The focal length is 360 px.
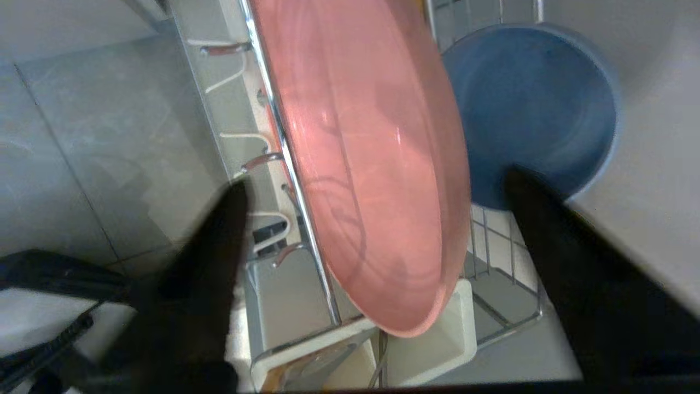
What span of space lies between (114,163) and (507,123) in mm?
715

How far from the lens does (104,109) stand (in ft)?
2.178

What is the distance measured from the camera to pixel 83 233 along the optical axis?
700 millimetres

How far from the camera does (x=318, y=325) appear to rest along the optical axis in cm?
24.2

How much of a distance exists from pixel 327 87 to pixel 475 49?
0.102 metres

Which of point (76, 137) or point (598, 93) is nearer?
point (598, 93)

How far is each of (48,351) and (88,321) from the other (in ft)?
0.224

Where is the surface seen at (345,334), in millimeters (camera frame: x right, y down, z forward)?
(-2, 89, 238)

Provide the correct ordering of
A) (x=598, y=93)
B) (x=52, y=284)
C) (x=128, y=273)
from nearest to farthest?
(x=598, y=93)
(x=52, y=284)
(x=128, y=273)

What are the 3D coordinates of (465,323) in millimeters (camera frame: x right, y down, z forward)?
(88, 92, 269)

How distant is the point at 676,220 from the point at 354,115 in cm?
28.3

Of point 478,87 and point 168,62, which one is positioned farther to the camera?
point 168,62

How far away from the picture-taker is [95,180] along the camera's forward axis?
68.5 cm

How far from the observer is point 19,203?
65.8cm

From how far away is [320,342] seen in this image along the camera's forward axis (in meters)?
0.232

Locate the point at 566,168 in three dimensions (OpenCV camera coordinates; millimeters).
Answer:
(135, -21, 220)

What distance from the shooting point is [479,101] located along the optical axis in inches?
10.22

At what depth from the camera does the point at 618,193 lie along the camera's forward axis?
1.064ft

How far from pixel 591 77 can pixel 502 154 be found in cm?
7.3

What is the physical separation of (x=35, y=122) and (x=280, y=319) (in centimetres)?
67.9

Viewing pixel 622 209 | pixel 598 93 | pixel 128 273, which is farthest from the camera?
pixel 128 273

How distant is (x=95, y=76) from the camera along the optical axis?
2.129 feet

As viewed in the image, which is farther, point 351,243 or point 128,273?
point 128,273
